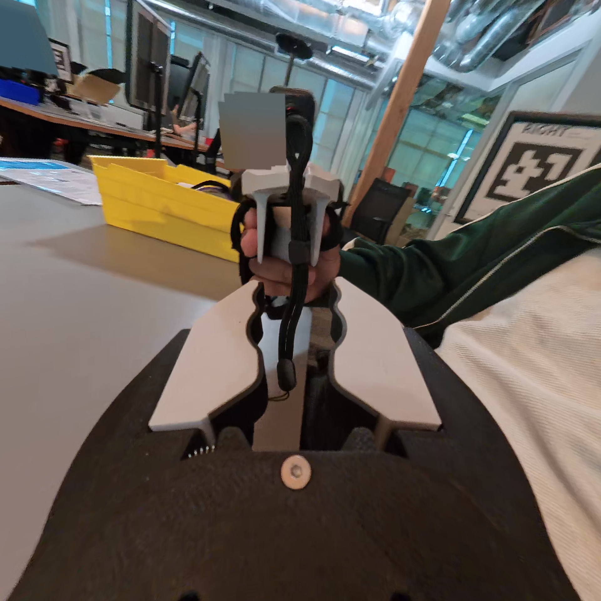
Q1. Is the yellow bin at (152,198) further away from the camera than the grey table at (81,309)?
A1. Yes.

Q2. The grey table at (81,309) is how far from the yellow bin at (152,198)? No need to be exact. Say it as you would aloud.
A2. Nine inches.

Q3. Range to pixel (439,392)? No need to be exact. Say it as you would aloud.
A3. Three inches.

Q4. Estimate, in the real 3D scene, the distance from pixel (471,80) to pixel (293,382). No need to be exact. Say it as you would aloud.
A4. One hundred ninety inches.

